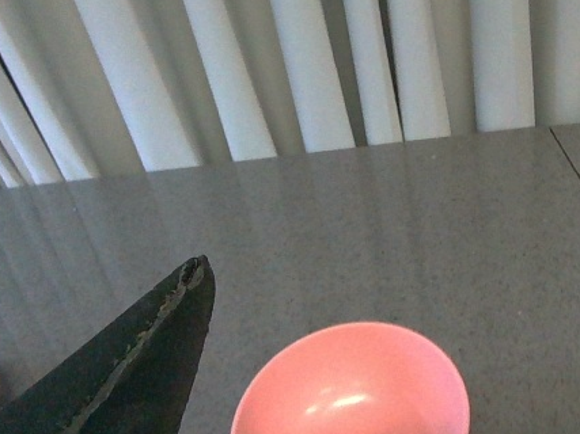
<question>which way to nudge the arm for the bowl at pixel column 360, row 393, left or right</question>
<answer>That's left.</answer>
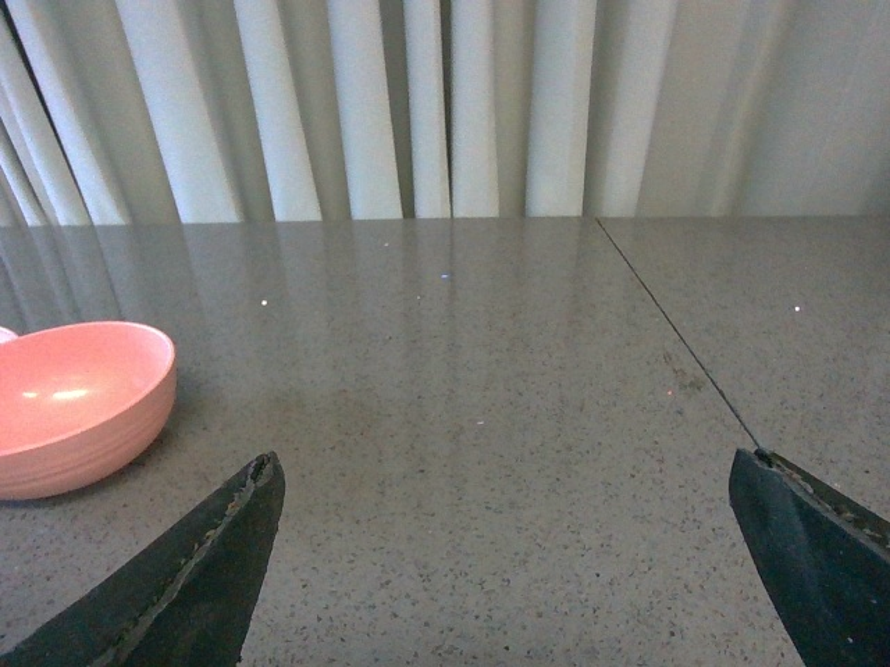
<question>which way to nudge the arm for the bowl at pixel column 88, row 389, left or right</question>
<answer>That's left.</answer>
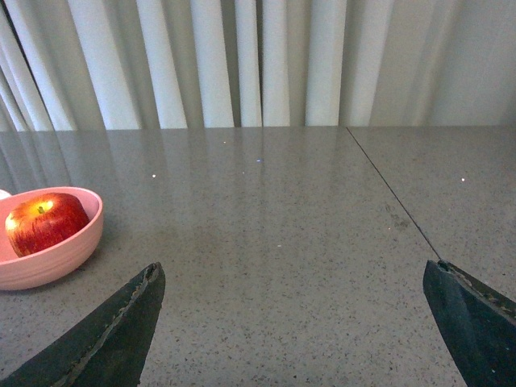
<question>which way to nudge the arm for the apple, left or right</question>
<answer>That's left.</answer>
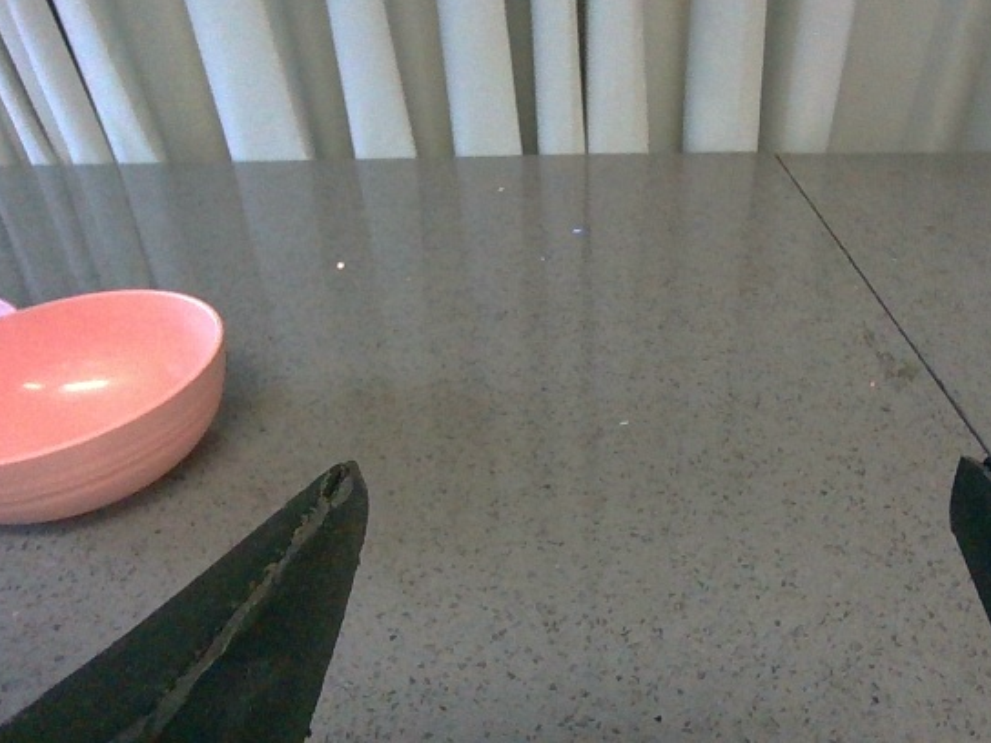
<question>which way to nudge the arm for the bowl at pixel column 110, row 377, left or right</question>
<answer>That's left.</answer>
